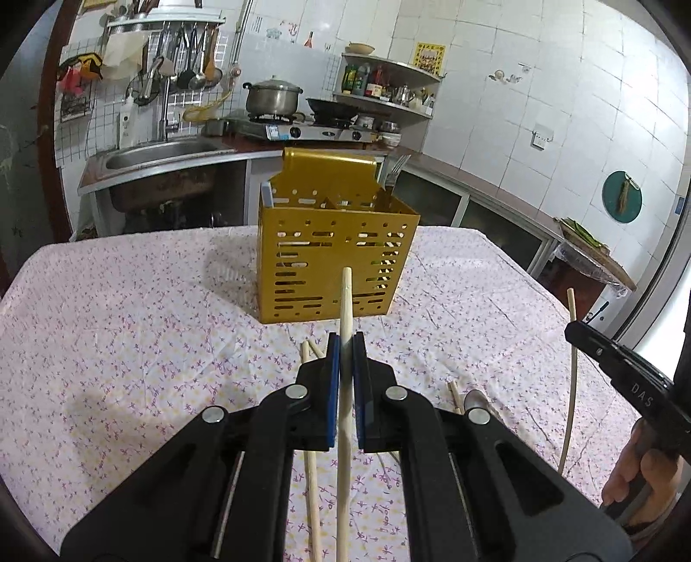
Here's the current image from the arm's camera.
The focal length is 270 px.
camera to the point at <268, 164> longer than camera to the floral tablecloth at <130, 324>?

Yes

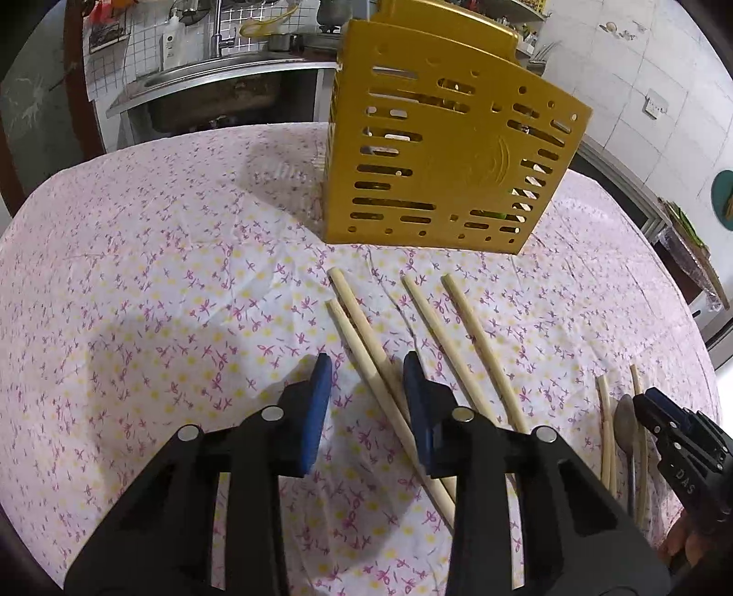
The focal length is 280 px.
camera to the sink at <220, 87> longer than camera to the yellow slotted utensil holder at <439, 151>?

Yes

